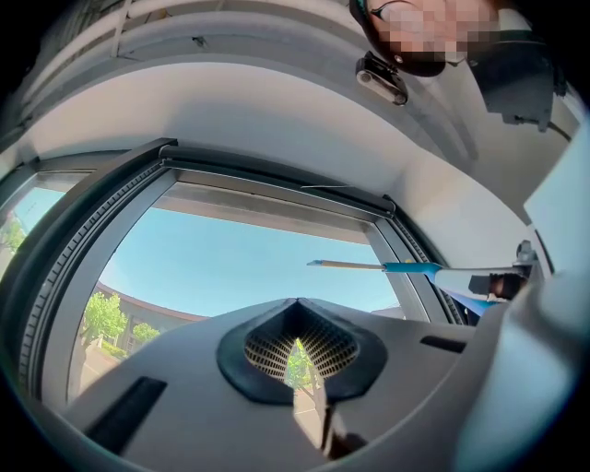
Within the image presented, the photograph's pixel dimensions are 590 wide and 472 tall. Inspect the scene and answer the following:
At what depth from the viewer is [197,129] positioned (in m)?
0.32

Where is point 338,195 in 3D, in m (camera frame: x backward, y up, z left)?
(-0.439, 0.124, -0.146)

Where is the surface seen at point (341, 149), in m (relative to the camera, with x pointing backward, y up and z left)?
(-0.414, 0.282, -0.158)

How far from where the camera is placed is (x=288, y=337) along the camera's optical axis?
89mm

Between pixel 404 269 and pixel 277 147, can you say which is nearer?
pixel 404 269

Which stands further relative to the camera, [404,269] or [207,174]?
[207,174]

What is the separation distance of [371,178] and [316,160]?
0.24 m

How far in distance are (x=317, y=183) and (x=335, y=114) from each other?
0.23 m

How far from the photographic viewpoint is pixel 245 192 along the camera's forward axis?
1.377 ft

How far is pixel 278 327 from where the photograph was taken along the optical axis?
79mm

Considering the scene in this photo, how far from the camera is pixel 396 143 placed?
1.279 ft

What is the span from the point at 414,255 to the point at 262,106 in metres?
0.65

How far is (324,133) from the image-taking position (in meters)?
0.38

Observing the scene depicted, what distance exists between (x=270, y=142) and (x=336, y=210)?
33.1 centimetres

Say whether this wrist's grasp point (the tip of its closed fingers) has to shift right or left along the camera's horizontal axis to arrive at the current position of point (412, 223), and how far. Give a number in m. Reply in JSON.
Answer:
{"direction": "right", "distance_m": 0.423}

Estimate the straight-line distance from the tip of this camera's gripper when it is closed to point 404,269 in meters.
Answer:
0.18

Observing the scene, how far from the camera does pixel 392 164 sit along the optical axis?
0.45 m

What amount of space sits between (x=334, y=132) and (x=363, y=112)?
0.12 meters

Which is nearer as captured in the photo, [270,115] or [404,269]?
[404,269]

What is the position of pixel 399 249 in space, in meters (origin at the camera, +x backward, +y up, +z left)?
(-0.422, -0.056, -0.371)

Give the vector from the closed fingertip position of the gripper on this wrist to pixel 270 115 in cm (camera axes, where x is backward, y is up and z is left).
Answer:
(-21.9, 39.4, 7.7)

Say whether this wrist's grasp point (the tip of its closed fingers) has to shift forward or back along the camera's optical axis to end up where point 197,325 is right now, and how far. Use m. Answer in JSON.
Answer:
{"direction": "back", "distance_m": 0.053}

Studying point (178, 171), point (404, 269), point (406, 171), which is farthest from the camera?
point (406, 171)

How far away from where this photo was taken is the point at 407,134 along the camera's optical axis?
0.37 m

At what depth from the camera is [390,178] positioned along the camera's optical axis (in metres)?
0.49

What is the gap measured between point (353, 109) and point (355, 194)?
274 mm

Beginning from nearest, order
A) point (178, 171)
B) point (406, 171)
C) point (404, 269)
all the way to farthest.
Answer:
point (404, 269) → point (178, 171) → point (406, 171)
